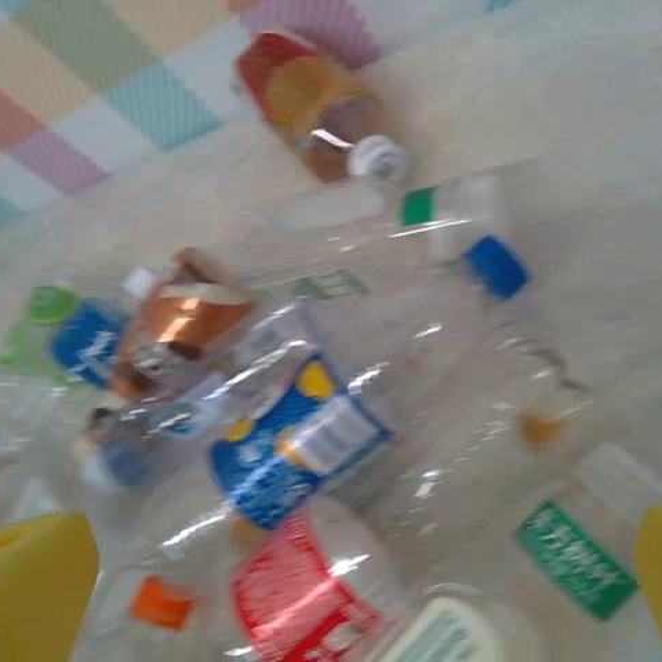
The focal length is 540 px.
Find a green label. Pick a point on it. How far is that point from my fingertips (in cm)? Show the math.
Where the fingertips would meet: at (363, 537), depth ≈ 9.3 cm
Green label: at (582, 559), depth ≈ 17.1 cm
Ahead = object depth - fingertip depth = 17.1 - 9.3 = 7.8 cm
Right of the fingertips ≈ 7.1 cm
Down from the fingertips ≈ 3.7 cm
Distance = sqrt(ahead^2 + right^2 + down^2) = sqrt(7.8^2 + 7.1^2 + 3.7^2) = 11.2 cm
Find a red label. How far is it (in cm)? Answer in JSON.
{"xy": [299, 595], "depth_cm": 20.6}
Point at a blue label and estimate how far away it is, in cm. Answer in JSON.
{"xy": [294, 435], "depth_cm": 24.3}
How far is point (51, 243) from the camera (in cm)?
61.6
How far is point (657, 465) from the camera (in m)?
0.21
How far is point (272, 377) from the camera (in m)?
0.28
